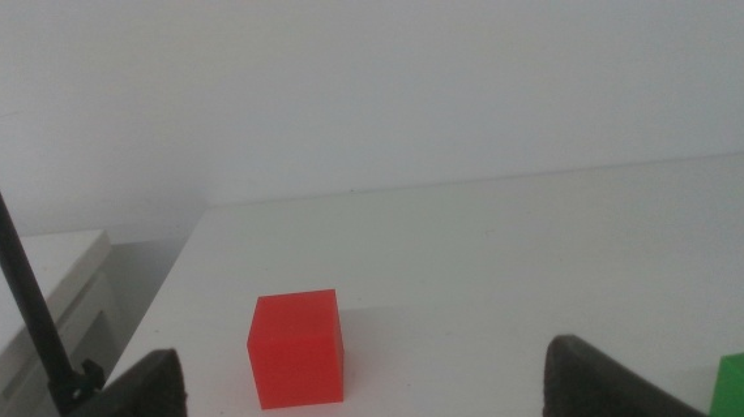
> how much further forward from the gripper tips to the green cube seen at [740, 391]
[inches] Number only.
5.1
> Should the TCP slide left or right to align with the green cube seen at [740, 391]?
right
